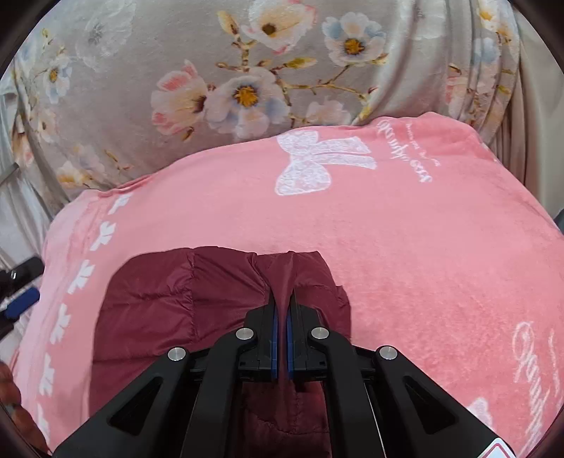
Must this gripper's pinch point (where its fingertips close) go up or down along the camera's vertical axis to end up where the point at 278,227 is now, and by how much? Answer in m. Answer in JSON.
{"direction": "up", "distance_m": 0.051}

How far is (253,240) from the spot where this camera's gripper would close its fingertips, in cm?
21.1

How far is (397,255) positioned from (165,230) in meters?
0.427

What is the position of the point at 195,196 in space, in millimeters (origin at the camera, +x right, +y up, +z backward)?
(-196, 91, -453)

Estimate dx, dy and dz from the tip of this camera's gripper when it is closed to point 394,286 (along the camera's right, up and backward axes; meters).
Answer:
(0.125, -0.020, -0.091)

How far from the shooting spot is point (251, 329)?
3.10 inches

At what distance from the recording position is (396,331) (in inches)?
7.22

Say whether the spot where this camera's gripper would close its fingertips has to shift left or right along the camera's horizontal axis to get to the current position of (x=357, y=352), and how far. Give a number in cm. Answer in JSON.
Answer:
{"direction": "right", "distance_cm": 2.7}

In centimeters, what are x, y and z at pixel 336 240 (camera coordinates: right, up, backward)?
(7.2, -0.4, -29.2)

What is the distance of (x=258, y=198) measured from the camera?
40.2 cm

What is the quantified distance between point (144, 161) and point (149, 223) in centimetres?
26.6

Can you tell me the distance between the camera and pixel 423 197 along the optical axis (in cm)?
31.1

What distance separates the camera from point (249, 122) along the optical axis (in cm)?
53.7

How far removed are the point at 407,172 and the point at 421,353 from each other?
0.338m

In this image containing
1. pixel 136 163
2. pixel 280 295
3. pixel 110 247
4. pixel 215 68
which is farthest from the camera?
pixel 136 163

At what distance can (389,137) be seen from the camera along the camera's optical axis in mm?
478

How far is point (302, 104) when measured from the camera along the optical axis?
1.660 feet

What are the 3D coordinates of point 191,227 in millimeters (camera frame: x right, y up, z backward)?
(-176, 18, -394)

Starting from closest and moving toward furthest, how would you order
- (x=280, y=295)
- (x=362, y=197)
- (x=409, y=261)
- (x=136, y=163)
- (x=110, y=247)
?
1. (x=280, y=295)
2. (x=409, y=261)
3. (x=362, y=197)
4. (x=110, y=247)
5. (x=136, y=163)

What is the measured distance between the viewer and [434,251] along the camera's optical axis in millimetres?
237

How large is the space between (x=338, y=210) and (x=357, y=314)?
0.571 feet

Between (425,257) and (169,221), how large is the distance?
47.5cm

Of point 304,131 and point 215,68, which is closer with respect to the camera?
point 215,68

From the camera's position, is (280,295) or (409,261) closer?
(280,295)

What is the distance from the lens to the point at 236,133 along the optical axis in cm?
56.1

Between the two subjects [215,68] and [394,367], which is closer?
[394,367]

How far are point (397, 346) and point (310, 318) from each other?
0.147m
